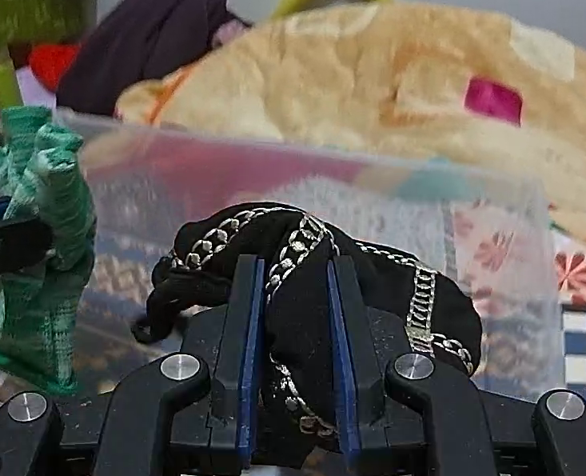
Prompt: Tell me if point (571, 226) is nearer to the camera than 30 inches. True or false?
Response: True.

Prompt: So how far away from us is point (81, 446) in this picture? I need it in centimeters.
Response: Around 6.7 centimeters.

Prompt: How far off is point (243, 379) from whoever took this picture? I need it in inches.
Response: Around 3.2 inches.

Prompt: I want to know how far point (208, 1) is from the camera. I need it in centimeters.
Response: Around 84.9 centimeters.

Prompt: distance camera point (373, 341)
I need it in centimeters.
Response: Around 9.2 centimeters.

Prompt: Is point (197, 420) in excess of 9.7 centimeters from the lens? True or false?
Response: False.

